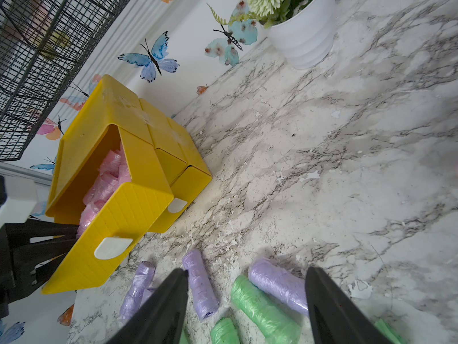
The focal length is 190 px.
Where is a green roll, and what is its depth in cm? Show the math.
Position in the image: (221, 332)
Edges: (211, 330), (236, 330)
Span in pixels = 236 - 211 = 25 px
Actual span ≈ 3.9 cm
Depth = focal length × actual span / span in pixels = 190 × 3.9 / 25 = 29.6 cm
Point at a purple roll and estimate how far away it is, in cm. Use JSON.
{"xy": [271, 278], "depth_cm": 26.9}
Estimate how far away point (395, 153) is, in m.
0.265
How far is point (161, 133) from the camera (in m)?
0.375
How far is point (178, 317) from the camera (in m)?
0.092
